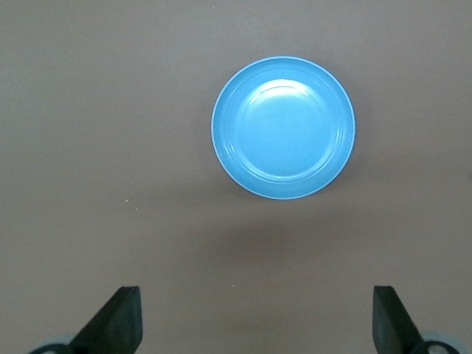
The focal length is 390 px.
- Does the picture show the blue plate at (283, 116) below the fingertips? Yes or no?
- no
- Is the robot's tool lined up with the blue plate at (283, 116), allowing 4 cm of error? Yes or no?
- no
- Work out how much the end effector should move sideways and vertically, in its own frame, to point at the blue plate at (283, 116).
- 1.0 cm to the right, then 7.0 cm up
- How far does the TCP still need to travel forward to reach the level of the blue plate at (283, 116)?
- 40.1 cm
